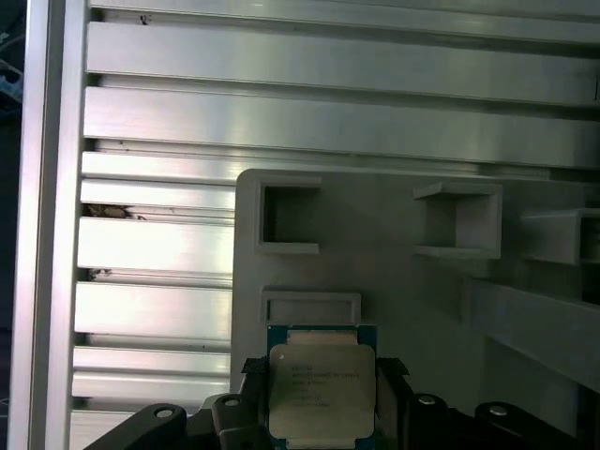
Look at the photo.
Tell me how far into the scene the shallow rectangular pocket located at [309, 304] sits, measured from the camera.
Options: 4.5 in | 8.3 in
8.3 in
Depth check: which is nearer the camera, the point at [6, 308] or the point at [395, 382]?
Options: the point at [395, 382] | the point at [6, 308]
the point at [395, 382]
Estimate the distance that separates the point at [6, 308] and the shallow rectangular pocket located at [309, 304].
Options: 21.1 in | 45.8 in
45.8 in
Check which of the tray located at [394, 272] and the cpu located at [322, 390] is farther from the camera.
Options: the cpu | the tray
the tray
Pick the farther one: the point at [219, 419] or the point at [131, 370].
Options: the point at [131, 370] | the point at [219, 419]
the point at [131, 370]
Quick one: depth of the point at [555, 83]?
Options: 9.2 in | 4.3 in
9.2 in
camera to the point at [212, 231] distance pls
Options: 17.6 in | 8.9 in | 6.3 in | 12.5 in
8.9 in
